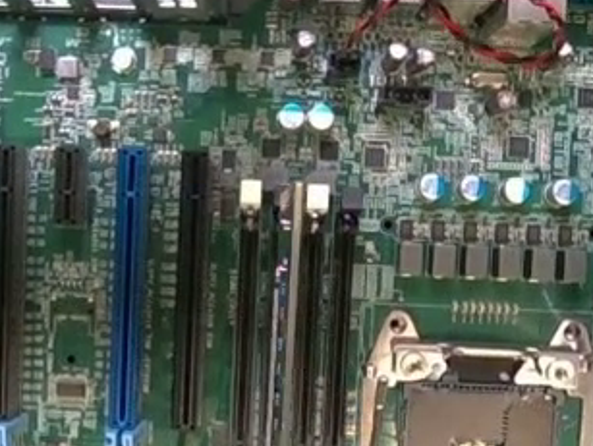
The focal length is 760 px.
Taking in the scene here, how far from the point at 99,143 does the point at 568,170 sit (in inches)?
6.06

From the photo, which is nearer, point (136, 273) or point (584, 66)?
point (136, 273)

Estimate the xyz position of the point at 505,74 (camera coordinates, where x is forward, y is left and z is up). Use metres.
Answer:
(0.258, -0.066, 0.047)

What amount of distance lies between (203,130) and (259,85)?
0.023 metres

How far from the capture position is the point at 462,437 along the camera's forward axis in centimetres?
25.3

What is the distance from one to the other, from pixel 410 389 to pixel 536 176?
80mm

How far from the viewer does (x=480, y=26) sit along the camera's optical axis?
25.5cm

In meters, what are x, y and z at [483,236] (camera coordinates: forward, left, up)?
(0.257, -0.061, -0.005)

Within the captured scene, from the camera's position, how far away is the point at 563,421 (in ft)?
0.838

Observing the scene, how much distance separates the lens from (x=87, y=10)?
24.5cm

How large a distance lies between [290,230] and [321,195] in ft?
0.055

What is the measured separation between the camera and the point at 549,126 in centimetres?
25.9

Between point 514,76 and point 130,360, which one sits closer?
point 130,360

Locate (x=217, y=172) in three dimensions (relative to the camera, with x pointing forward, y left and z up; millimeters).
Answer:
(252, 26, 16)

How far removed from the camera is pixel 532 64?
0.257 metres

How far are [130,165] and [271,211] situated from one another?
0.158 ft

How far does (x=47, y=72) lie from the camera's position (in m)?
0.249

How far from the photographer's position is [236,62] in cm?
25.4

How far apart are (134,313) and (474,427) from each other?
0.386ft

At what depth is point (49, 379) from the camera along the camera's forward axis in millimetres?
247
